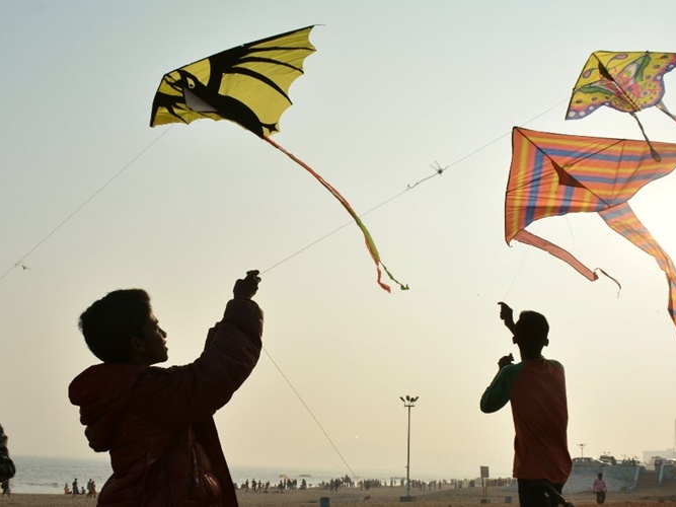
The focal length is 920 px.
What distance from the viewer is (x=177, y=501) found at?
2.57 m

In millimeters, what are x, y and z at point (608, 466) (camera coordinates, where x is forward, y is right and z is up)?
(52098, 15307, -12069)

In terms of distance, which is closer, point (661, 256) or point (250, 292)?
point (250, 292)

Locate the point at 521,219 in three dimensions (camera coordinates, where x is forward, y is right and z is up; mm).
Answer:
(8392, 1671, 309)

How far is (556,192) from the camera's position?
8360 millimetres

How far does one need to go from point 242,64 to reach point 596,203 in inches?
155

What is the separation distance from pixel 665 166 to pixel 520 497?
4.20m

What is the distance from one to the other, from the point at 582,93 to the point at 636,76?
0.54 m

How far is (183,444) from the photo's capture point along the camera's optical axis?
2.69m

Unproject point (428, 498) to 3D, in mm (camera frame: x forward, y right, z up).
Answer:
(52387, 5126, -13913)

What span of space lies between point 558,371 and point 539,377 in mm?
160

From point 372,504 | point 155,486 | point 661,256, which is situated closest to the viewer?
point 155,486

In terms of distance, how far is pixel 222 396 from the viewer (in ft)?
8.64

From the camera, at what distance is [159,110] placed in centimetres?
604

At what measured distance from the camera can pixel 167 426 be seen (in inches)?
105

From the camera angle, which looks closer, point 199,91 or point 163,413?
point 163,413

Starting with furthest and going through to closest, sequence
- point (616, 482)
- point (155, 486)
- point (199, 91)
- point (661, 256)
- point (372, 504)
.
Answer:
point (616, 482) → point (372, 504) → point (661, 256) → point (199, 91) → point (155, 486)

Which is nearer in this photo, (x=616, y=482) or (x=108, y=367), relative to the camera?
(x=108, y=367)

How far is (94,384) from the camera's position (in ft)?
8.93

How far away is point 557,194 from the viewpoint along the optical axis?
8.36m

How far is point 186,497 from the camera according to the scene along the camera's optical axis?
258 cm

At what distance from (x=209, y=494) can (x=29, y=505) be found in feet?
136

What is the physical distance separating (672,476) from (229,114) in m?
50.8
